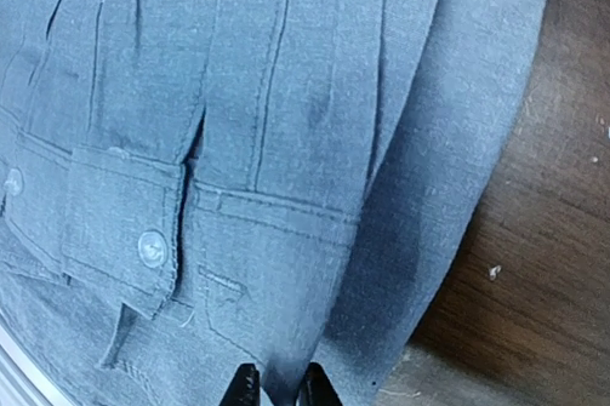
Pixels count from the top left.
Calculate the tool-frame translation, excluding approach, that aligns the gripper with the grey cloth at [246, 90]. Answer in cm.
0.9 centimetres left and 6.1 centimetres up.

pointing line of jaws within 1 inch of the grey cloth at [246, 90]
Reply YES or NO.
NO.

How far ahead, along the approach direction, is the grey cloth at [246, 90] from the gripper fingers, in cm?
Around 4.7 centimetres.

